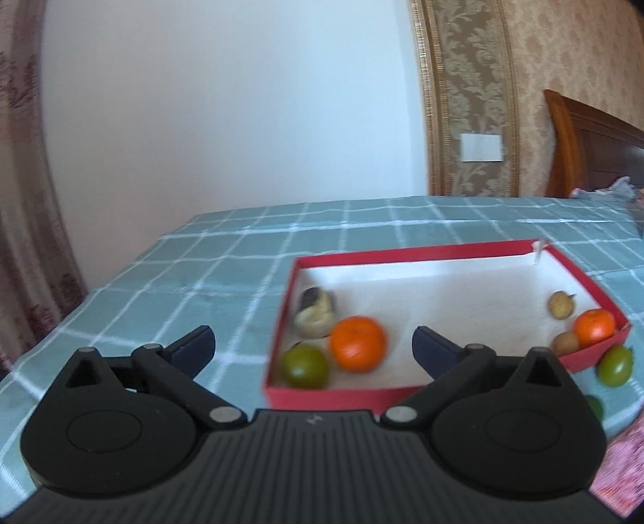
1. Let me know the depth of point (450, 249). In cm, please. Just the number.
32.2
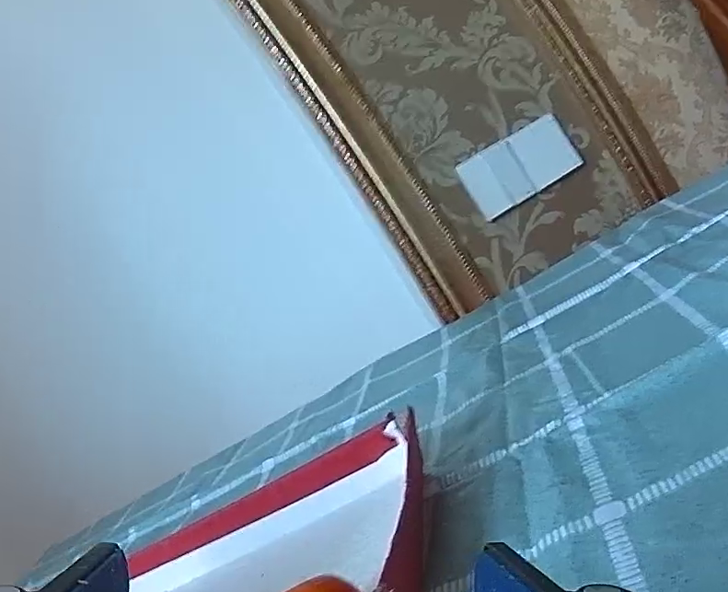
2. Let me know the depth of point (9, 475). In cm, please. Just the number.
98.8
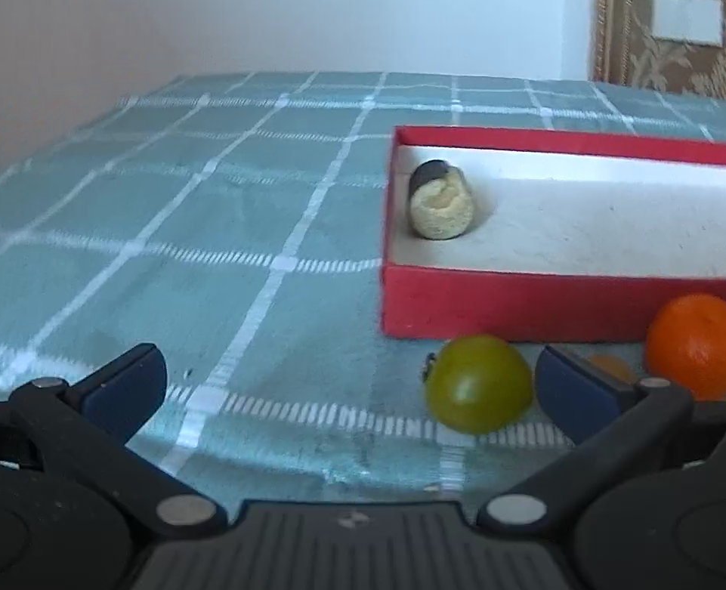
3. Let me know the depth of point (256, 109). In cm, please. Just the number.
53.8
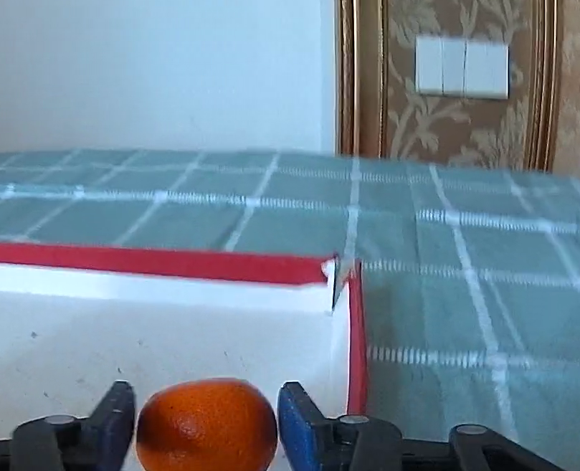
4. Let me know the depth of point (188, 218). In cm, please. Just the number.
45.5
